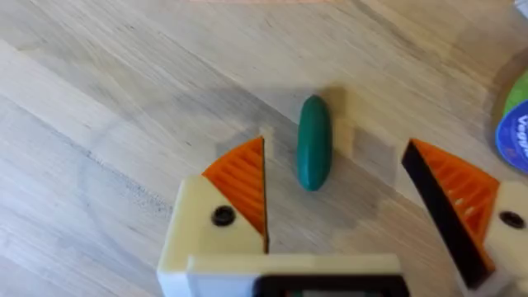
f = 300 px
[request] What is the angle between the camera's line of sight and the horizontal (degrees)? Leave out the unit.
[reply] 85
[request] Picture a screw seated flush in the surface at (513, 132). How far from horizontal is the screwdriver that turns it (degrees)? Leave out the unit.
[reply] 5
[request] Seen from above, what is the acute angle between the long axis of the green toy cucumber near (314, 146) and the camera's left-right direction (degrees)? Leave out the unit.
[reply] 90
